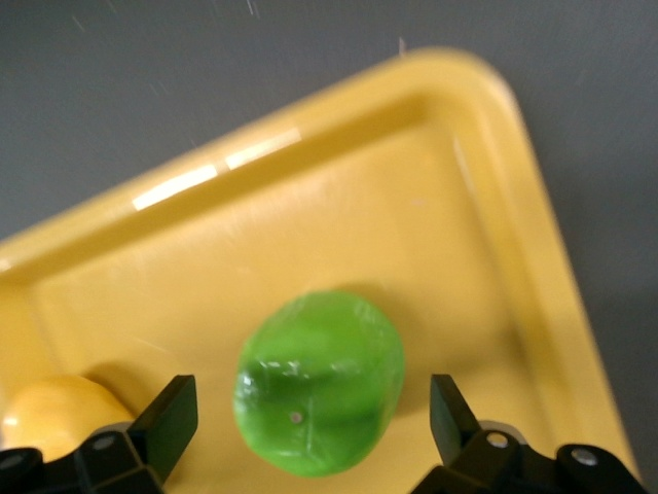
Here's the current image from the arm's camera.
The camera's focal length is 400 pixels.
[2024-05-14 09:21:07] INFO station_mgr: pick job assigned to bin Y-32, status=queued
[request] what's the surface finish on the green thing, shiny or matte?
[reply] shiny, with glossy highlights
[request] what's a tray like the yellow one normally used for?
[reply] holding or carrying items
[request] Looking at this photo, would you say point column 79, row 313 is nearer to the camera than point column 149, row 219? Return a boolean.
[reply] False
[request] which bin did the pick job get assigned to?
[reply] bin Y-32
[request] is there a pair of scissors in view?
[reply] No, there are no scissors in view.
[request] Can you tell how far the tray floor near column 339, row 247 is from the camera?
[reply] About 0.206 m from the camera.
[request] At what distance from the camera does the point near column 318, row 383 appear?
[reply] The camera is 0.145 m from the point near column 318, row 383.
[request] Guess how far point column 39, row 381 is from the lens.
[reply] Approximately 0.228 m.
